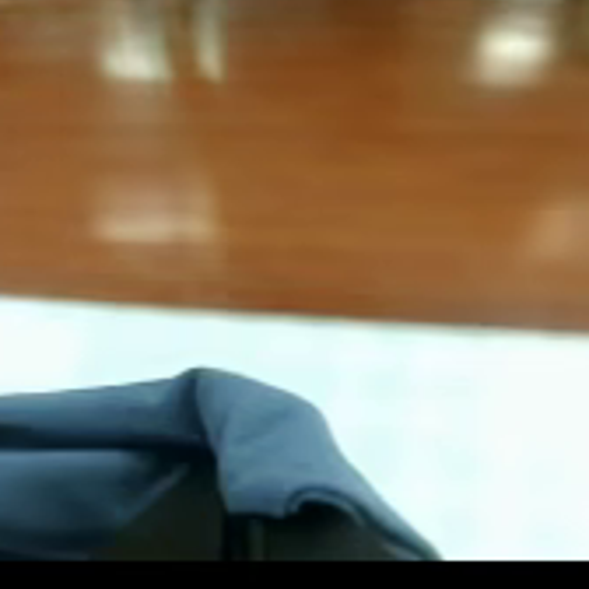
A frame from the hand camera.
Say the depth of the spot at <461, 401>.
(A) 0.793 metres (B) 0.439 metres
(A) 0.793 metres

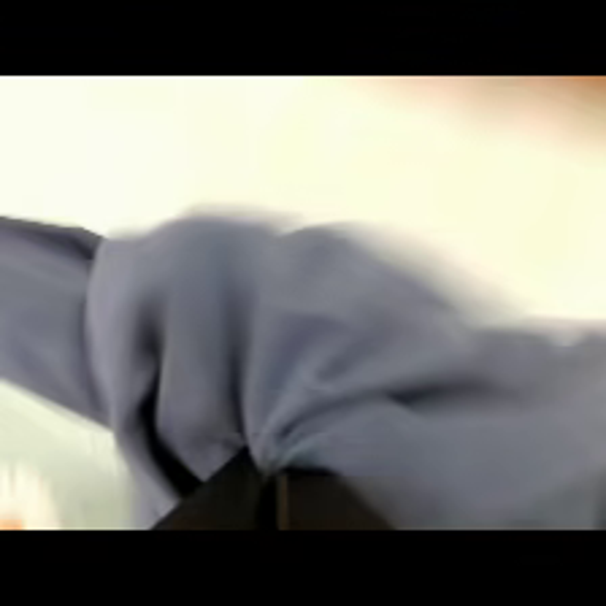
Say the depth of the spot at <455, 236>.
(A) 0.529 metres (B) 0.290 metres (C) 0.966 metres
(A) 0.529 metres

